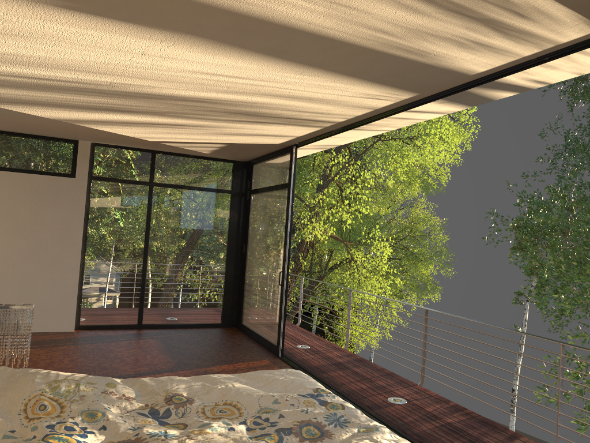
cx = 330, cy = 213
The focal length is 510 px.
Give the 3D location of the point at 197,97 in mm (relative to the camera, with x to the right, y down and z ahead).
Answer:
(-818, -719, 3143)

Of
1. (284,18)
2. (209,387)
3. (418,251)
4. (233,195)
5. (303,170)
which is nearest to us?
(284,18)

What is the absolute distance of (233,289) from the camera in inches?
299

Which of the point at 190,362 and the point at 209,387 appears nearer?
the point at 209,387

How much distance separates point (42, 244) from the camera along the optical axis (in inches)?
253

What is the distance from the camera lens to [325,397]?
262 cm

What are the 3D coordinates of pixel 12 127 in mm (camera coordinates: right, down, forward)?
(-3303, -894, 5296)

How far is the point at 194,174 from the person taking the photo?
7.38 metres

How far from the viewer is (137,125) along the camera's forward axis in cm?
397

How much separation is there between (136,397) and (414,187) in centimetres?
1539

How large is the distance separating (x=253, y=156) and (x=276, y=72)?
4374 millimetres

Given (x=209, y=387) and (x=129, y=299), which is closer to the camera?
(x=209, y=387)

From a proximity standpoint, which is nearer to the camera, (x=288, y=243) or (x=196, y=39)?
(x=196, y=39)

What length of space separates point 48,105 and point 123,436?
81.6 inches

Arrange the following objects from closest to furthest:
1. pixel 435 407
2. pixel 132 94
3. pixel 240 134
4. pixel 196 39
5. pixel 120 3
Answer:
pixel 120 3
pixel 196 39
pixel 132 94
pixel 435 407
pixel 240 134

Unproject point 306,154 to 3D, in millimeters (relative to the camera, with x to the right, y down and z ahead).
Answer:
(-350, -877, 7507)

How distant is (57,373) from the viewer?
242 cm

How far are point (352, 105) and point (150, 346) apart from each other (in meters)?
3.99

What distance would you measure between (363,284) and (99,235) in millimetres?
6993

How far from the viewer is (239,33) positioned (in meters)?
2.05

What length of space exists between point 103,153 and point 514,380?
21.5m

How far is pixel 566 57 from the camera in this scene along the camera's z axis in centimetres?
284

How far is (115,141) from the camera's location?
5834mm
